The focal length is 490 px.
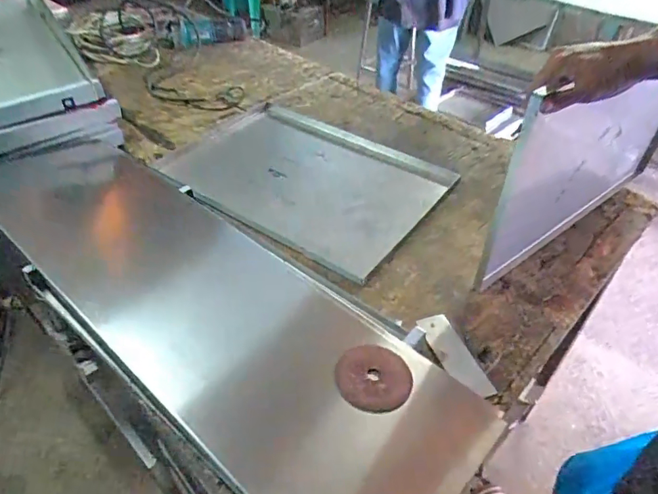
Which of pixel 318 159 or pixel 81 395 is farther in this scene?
pixel 81 395

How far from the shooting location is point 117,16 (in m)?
1.553

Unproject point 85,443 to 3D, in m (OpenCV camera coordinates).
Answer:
(-0.705, 0.569, 1.408)

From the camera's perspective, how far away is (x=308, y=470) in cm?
155.9

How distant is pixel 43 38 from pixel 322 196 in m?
0.754

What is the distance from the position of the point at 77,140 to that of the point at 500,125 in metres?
2.230

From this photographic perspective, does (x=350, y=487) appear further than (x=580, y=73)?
Yes

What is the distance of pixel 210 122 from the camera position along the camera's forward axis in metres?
1.141

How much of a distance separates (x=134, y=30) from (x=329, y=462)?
4.873ft

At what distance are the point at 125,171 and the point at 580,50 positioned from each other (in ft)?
2.949

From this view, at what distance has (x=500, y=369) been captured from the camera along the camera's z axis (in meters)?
0.642

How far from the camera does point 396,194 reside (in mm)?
941

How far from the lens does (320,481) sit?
5.108ft

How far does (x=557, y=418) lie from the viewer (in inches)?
59.01

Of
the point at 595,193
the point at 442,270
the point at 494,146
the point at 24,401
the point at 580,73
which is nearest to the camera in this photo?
the point at 580,73

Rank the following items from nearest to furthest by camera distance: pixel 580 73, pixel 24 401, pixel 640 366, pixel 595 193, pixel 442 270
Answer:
pixel 580 73, pixel 442 270, pixel 595 193, pixel 24 401, pixel 640 366

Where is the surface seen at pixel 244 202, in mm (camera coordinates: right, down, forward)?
(-152, -81, 879)

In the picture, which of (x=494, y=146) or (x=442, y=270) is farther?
(x=494, y=146)

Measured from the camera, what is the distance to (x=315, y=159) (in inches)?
40.27

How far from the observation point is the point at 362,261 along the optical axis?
784 mm

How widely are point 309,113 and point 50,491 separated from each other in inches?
48.58

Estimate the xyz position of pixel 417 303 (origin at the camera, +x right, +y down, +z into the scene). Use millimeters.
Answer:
(133, 84, 731)

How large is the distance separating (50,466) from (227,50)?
4.257 feet
